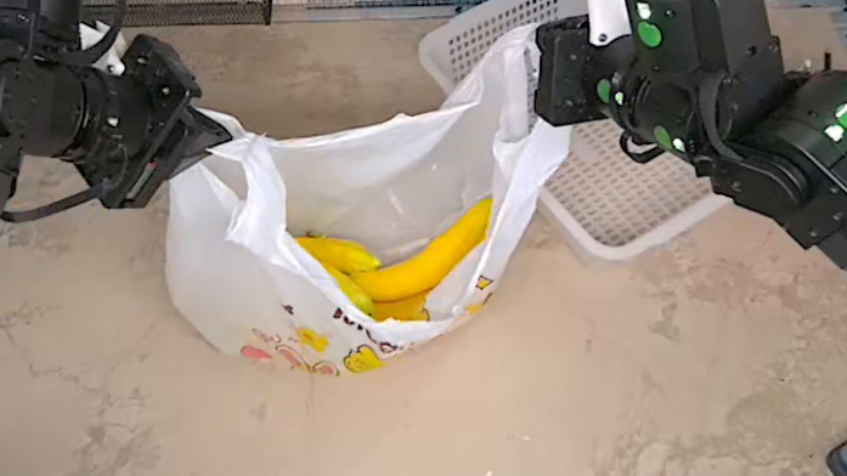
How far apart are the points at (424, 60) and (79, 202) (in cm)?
56.9
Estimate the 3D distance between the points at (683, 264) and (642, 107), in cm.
50.4
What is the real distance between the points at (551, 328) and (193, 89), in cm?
52.3
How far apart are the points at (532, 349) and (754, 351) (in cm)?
22.7
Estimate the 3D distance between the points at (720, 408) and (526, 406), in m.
0.188
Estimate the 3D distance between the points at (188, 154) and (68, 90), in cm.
11.0
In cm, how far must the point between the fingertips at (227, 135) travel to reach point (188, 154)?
6.5
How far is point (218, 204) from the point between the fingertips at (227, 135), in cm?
7.4
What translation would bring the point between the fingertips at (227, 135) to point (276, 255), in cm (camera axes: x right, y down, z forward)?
3.2, 9.4, 2.9
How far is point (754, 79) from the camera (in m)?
0.498
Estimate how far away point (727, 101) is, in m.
0.485
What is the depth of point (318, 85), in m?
1.163
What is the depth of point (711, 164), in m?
0.482
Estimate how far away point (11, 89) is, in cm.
44.8
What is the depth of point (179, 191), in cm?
73.2
